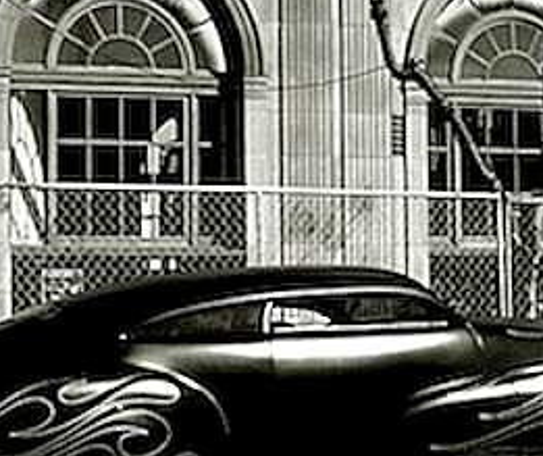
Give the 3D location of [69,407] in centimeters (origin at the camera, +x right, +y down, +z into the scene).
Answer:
(-124, 110, 1277)

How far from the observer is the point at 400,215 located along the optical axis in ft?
83.4

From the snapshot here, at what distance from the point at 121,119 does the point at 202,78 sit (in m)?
1.15

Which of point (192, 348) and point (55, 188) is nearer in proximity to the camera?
point (192, 348)

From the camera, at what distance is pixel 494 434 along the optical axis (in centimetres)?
1363

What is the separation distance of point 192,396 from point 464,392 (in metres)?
1.84

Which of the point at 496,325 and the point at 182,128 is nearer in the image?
the point at 496,325

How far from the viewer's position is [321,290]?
13530 millimetres

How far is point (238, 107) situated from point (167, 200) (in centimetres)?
146

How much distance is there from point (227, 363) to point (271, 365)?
28cm

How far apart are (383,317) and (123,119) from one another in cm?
1163

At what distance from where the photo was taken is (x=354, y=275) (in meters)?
13.8

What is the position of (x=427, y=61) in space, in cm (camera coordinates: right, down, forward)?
(201, -214, 2643)

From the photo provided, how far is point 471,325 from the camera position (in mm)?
13841

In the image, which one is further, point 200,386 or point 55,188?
point 55,188

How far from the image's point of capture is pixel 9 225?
73.4 feet

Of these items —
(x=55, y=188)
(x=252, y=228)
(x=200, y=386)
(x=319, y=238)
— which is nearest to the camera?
(x=200, y=386)

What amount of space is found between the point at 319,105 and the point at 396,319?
11.9 metres

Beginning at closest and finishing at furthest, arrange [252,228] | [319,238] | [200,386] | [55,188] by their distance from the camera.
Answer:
[200,386]
[55,188]
[252,228]
[319,238]

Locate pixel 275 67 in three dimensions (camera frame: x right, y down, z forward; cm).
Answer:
(5, -197, 2528)

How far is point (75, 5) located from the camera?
24709mm

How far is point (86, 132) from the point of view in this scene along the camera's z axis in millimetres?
24688

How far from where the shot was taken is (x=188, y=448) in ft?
42.8
